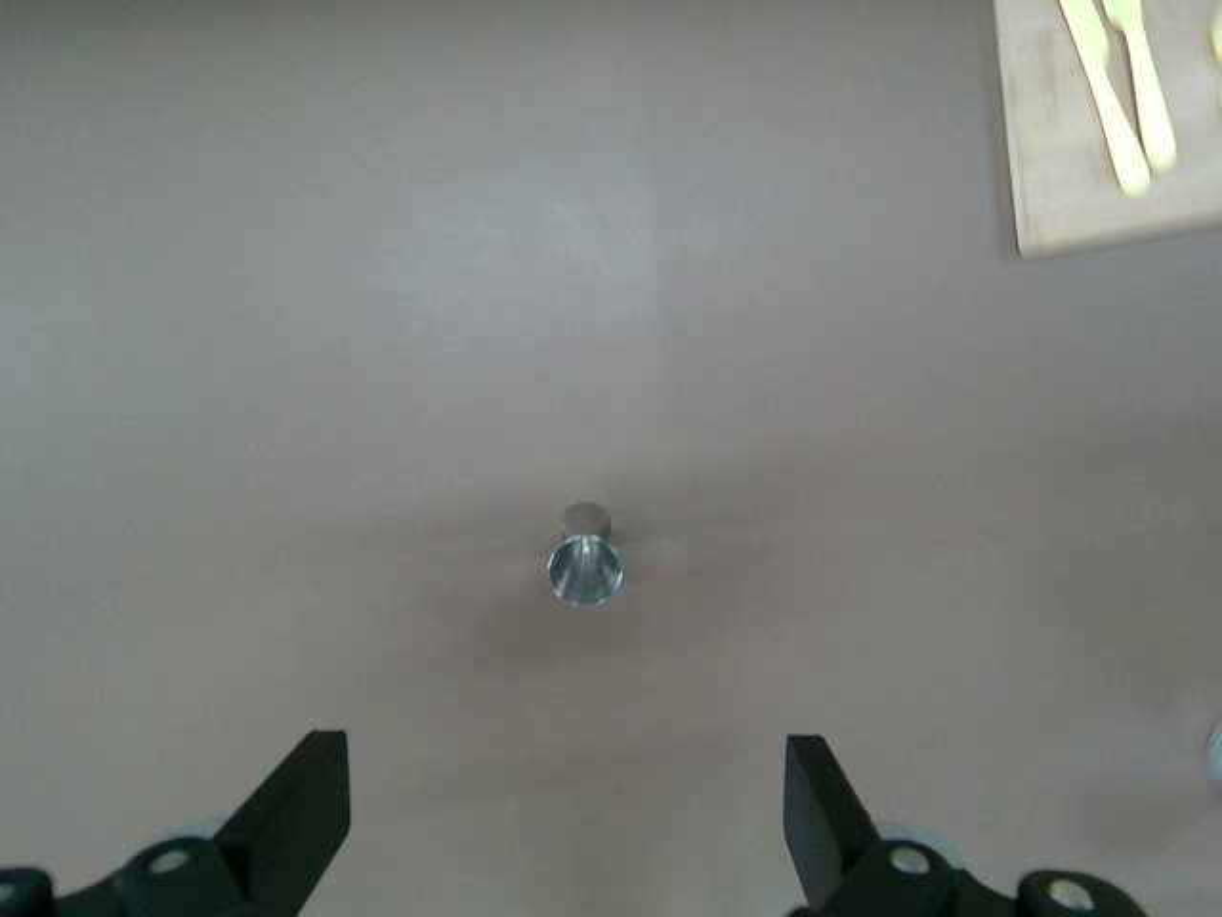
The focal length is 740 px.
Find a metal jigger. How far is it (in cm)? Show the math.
Position in the image: (583, 568)
Opposite edges: (552, 554), (619, 554)
Size in pixels = 619 - 552 = 67 px
Actual size: about 4.4 cm
Distance = focal length * actual size / size in pixels = 740 * 4.4 / 67 = 48.6 cm
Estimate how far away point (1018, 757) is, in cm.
64.5
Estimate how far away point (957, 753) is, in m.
0.642
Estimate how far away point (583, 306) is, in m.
0.561
